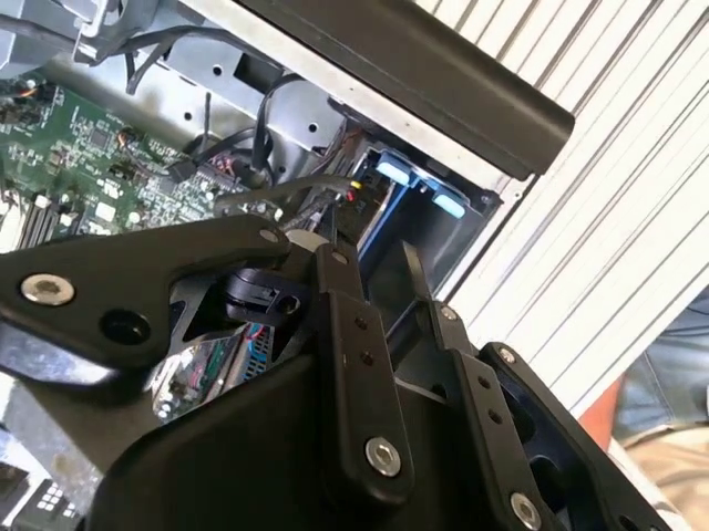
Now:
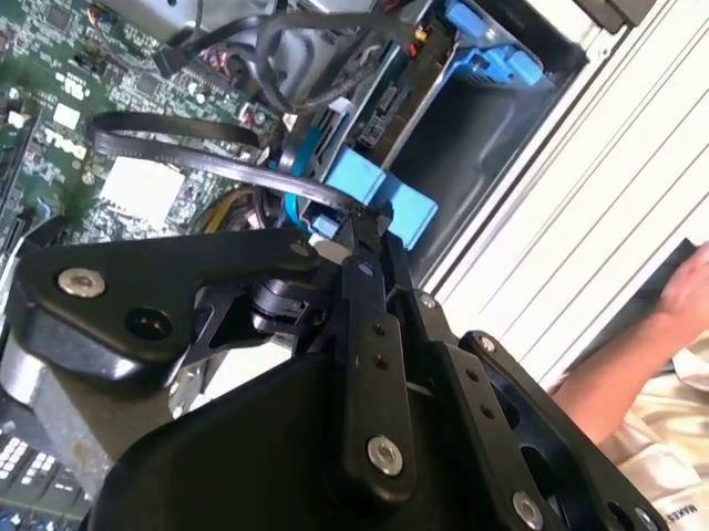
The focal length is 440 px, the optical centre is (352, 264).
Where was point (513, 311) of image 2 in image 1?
hidden
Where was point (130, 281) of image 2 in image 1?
on the gripper
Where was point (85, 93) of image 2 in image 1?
[120, 193]
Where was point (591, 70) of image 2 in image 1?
[506, 208]
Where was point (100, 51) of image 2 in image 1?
[131, 161]
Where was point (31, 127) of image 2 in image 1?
[78, 222]
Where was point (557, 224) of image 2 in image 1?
[550, 289]
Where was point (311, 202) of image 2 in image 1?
hidden
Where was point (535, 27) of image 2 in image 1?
[454, 175]
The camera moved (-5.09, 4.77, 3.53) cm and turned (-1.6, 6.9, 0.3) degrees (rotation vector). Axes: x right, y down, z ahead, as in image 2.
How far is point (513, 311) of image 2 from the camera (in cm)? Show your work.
Match in image 1: hidden, so can't triangulate
Depth ~ 43.0 cm
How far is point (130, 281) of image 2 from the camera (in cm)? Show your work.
Match in image 1: it moves with the camera, so can't triangulate
Depth ~ 7.4 cm
